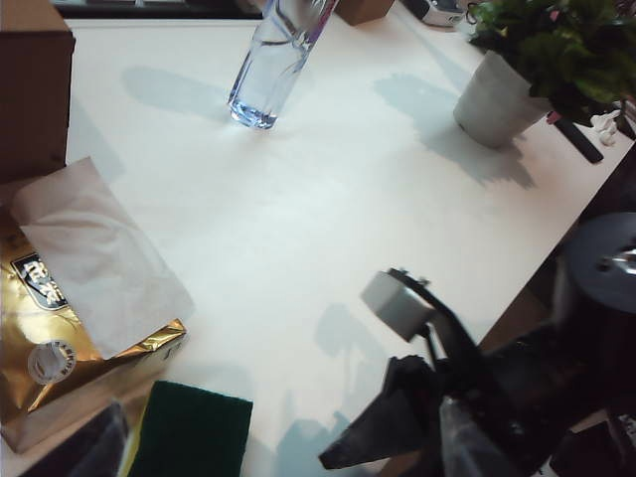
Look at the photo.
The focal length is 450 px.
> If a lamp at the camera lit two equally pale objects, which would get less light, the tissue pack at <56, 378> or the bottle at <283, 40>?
the bottle
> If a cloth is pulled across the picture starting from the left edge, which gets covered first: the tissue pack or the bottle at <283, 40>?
the tissue pack
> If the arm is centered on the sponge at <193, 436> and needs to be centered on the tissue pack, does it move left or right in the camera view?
left
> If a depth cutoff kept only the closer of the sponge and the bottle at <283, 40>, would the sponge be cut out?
no
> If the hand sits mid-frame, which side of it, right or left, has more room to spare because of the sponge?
right
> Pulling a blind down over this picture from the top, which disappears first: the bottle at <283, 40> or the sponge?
the bottle
